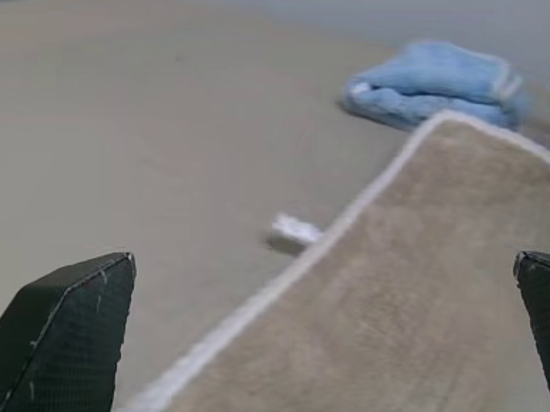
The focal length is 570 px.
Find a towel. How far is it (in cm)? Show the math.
Pixel: (435, 76)
Edge pixels: (348, 86), (521, 84)
Span in pixels = √((521 − 348)² + (86 − 84)²) = 173 px
Real span ≈ 16.3 cm
Depth = focal length × real span / span in pixels = 570 × 16.3 / 173 = 53.7 cm
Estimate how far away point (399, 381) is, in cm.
23.0
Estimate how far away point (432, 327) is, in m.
0.263
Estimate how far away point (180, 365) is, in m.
0.228
